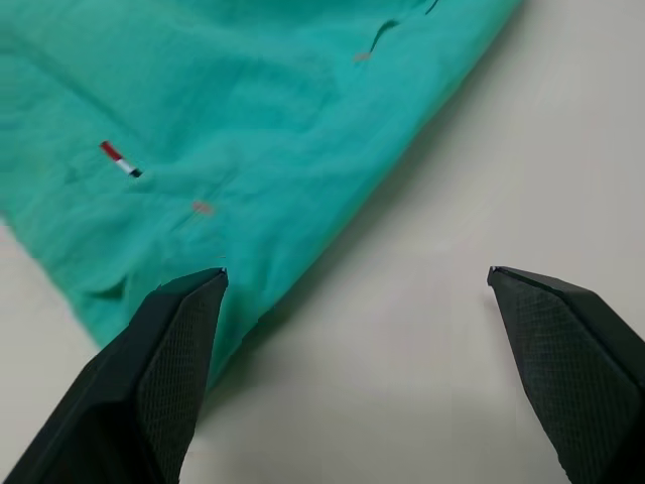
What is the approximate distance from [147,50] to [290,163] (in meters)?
0.080

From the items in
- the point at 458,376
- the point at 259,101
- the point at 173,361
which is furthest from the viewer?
the point at 259,101

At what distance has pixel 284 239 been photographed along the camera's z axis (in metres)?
0.113

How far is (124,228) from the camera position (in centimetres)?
11.9

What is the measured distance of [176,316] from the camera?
0.233 feet

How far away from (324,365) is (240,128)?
0.278 ft

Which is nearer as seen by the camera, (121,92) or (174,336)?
(174,336)

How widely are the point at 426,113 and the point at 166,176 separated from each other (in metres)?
0.088

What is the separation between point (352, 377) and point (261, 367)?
0.085ft

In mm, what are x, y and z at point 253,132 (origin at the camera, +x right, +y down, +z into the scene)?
(-23, -38, 137)

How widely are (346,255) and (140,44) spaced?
4.51 inches

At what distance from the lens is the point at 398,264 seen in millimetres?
126

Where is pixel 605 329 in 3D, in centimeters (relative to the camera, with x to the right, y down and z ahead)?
(4.8, 1.5, 6.7)

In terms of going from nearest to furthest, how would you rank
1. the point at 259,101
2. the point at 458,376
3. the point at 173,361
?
1. the point at 173,361
2. the point at 458,376
3. the point at 259,101

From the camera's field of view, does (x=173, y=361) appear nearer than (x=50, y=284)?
Yes

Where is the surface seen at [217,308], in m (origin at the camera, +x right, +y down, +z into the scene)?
(-0.024, 0.015, 0.092)

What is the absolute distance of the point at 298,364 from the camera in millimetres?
113

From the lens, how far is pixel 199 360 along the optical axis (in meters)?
0.081

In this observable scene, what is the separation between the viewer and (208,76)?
0.485 ft

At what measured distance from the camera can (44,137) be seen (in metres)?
0.147

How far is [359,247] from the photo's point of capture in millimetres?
130

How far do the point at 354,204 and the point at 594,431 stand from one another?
77 mm

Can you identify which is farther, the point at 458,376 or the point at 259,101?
the point at 259,101
